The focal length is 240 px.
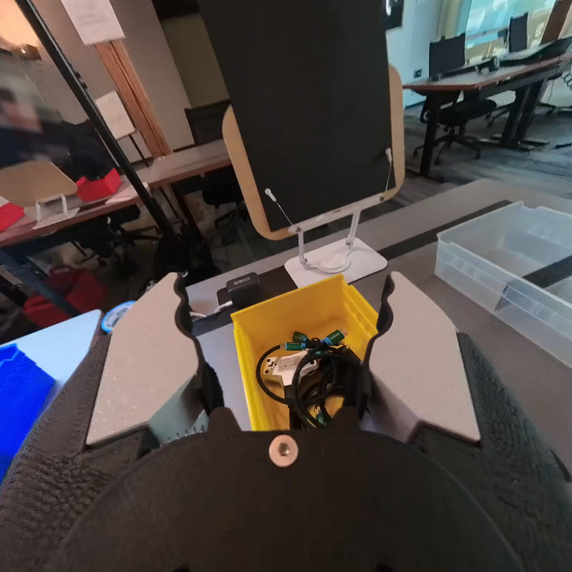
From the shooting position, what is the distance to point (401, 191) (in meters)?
2.332

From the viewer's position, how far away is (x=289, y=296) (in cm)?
42.6

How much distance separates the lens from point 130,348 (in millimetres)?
78

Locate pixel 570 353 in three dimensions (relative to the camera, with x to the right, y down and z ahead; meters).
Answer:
(0.405, 0.096, 0.341)

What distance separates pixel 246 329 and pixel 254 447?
1.298 feet

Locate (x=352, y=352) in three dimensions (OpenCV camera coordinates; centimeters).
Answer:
(11.2, 11.3, 40.4)

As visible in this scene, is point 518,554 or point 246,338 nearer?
point 518,554

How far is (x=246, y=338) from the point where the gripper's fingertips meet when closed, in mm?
318

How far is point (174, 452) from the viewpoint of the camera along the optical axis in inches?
1.94

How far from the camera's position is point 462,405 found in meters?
0.061

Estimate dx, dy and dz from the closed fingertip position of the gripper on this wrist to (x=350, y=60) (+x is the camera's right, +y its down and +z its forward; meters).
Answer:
(0.109, -0.367, 0.257)

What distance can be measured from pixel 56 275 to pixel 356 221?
2255 mm

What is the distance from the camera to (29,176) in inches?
50.67

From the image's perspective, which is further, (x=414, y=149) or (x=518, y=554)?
(x=414, y=149)

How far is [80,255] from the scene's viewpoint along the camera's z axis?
2.666 meters

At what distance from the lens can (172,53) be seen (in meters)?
4.921

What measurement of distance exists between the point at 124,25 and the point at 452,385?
24.017 feet

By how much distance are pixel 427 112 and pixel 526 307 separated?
307.4cm

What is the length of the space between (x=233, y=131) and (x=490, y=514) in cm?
46.7

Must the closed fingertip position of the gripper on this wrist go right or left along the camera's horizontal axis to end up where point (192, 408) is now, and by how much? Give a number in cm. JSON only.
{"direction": "left", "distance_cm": 2.6}

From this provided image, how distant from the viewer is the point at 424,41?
13.608ft

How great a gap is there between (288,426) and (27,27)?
688.9 cm

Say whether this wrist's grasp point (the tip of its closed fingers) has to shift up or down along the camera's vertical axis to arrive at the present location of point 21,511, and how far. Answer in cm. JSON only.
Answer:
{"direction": "down", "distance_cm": 5.2}

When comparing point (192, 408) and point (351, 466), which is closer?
point (351, 466)

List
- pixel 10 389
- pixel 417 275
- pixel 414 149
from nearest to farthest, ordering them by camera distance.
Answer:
pixel 10 389
pixel 417 275
pixel 414 149

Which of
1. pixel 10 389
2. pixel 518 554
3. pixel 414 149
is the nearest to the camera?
pixel 518 554

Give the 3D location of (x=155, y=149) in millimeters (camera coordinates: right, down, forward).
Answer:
(-1183, -1234, 2173)
